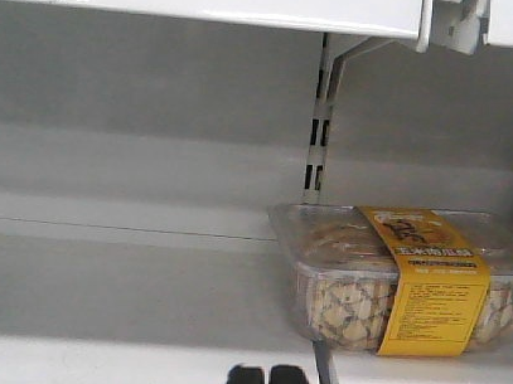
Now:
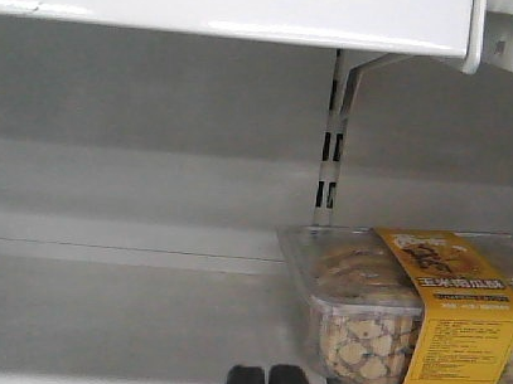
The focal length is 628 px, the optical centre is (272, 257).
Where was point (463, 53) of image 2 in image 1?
[416, 35]
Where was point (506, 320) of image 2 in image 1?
[473, 284]
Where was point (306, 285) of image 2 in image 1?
[294, 255]
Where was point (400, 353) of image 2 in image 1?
[379, 316]
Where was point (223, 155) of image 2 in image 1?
[217, 140]
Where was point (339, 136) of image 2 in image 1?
[326, 122]
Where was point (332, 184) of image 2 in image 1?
[319, 167]
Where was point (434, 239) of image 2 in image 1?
[412, 215]
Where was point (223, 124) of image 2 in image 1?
[217, 110]
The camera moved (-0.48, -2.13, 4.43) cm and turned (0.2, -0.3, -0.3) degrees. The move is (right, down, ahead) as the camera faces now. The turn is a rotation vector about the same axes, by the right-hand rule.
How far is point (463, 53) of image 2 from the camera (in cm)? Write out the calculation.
In image 1: (416, 35)
Lens distortion: small
Without the rotation = (416, 35) rotated by (-0.2, 0.3, 0.3) degrees = (420, 38)
Shift in x = 420 − 463 = -43 px
Pixels from centre = 420 − 272 = 148 px
Depth = (focal length × move right − pixels from centre × move ahead) / shift = (628 × (-0.48) − 148 × 4.43) / (-43) = (-301.44 − 655.64) / (-43) = -957.08 / (-43) = 22.3 cm
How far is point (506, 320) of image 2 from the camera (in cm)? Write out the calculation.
In image 1: (473, 284)
Lens distortion: small
Without the rotation = (473, 284) rotated by (-0.2, 0.3, 0.3) degrees = (477, 287)
Shift in y = 287 − 320 = -33 px
Pixels from centre = 287 − 257 = 30 px
Depth = (focal length × move down − pixels from centre × move ahead) / shift = (628 × (-2.13) − 30 × 4.43) / (-33) = (-1337.64 − 132.9) / (-33) = -1470.54 / (-33) = 44.6 cm
